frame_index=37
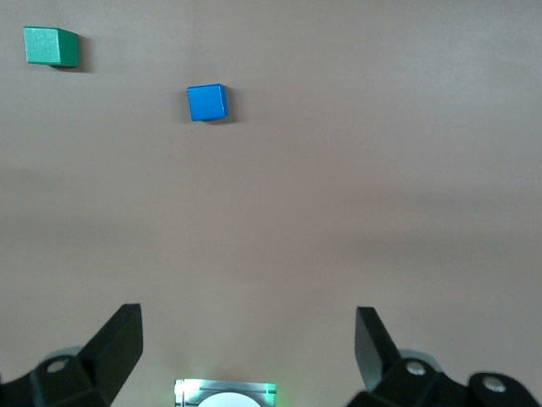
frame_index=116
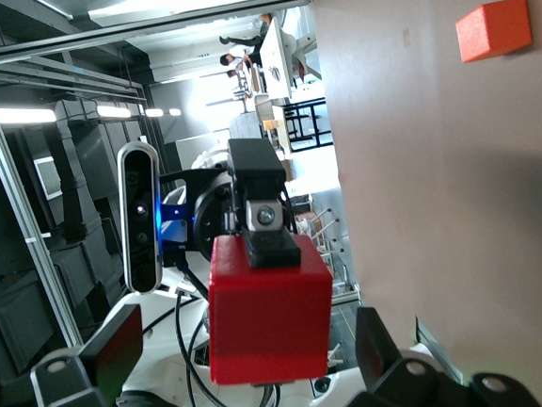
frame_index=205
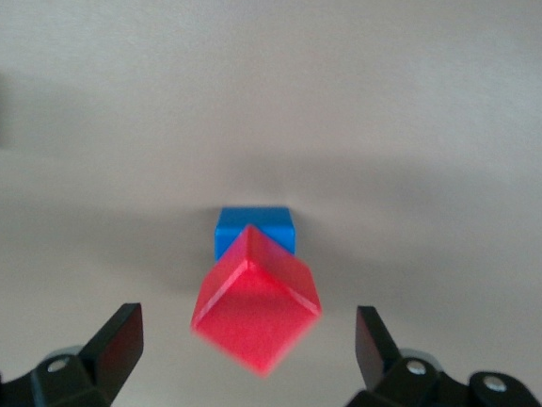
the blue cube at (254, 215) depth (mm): 251
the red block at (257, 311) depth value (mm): 181
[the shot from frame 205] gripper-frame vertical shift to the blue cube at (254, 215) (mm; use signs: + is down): -27
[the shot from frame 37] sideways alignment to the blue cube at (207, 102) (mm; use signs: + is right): -87
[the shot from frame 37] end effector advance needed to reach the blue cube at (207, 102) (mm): 387
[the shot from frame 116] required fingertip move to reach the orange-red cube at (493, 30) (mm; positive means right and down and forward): [+239, -192, +234]
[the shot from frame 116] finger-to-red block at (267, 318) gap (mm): 27
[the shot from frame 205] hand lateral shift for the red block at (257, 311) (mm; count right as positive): +1
